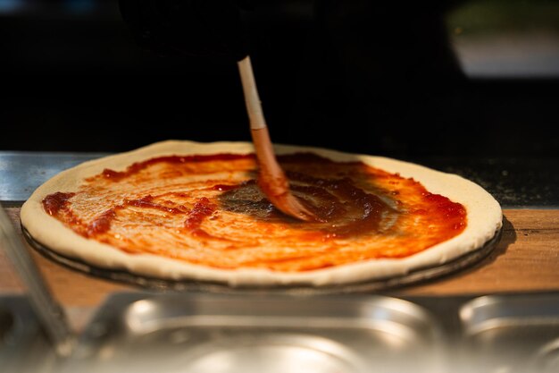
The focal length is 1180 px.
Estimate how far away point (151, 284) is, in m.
0.77
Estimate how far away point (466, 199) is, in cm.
92.3
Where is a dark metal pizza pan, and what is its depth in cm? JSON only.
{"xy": [289, 290], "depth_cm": 75.7}
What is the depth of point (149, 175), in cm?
99.3
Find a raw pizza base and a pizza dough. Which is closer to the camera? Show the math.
Raw pizza base: at (256, 276), depth ≈ 75.0 cm
Pizza dough: at (246, 226), depth ≈ 85.7 cm
Comparison: 75.0 < 85.7
Closer to the camera: raw pizza base
